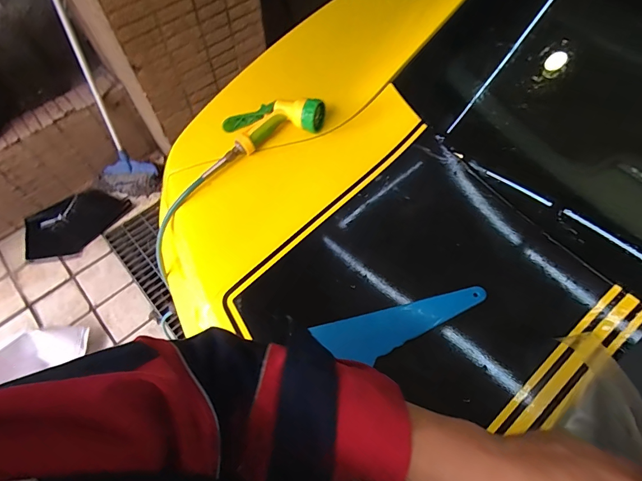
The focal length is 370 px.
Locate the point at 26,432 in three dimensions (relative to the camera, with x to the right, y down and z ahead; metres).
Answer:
(-0.158, 0.103, 0.194)

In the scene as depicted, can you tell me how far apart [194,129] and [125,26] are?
0.89m

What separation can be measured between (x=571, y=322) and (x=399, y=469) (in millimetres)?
374

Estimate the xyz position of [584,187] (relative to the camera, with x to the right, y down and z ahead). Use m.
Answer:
(0.411, -0.082, 0.593)

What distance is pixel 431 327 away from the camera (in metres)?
0.53

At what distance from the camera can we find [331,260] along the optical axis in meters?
0.58

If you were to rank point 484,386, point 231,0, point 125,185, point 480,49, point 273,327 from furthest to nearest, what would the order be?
point 125,185, point 231,0, point 480,49, point 273,327, point 484,386

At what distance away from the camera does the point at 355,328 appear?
1.721 feet

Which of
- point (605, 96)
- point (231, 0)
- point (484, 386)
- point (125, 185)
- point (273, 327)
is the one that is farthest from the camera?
point (125, 185)

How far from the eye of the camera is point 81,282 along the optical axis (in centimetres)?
186.5

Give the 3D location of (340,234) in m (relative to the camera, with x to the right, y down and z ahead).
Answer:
(0.031, -0.009, 0.597)

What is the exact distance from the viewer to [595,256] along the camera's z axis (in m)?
0.55

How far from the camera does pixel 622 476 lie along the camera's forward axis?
0.27 m

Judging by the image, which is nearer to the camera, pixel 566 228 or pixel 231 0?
pixel 566 228

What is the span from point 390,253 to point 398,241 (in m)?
0.02

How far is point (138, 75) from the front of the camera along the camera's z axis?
1.47 meters

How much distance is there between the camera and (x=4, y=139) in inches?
68.78

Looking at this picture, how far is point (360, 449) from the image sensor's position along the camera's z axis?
10.74 inches

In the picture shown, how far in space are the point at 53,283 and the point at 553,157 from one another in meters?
2.15

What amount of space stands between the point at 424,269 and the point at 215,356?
0.36 m

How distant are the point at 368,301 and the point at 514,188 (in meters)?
0.30

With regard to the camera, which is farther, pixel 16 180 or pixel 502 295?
pixel 16 180

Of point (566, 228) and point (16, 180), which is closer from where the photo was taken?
point (566, 228)
